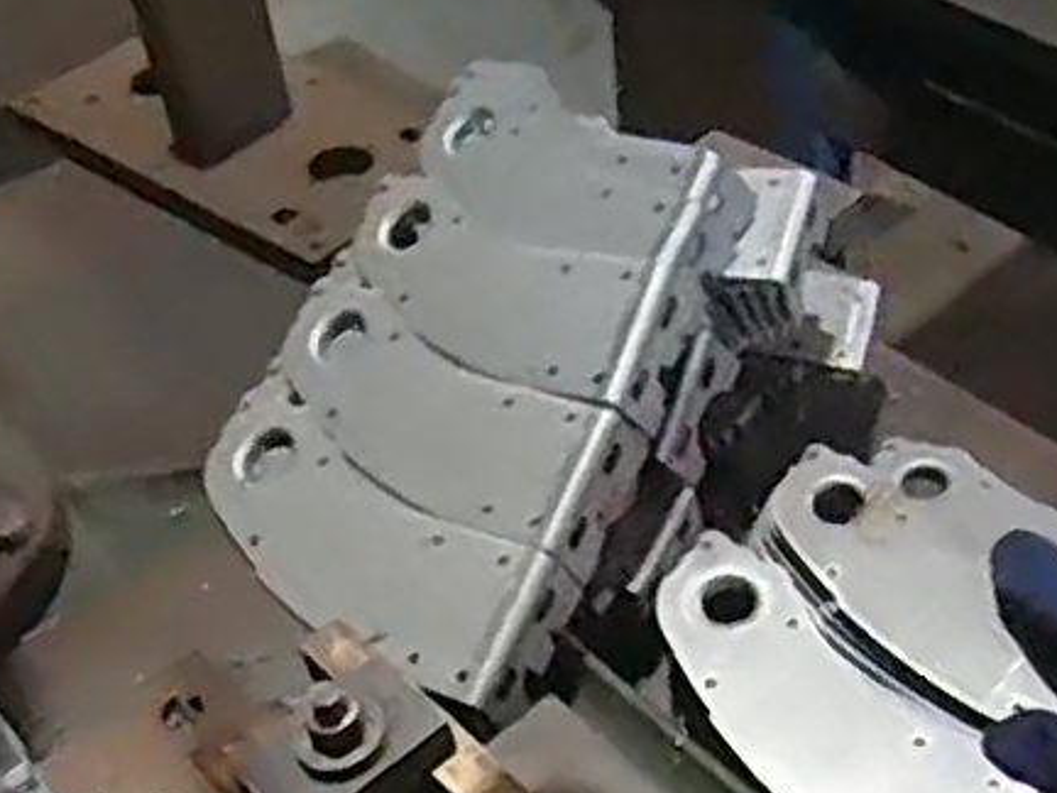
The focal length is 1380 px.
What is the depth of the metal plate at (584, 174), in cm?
61.6
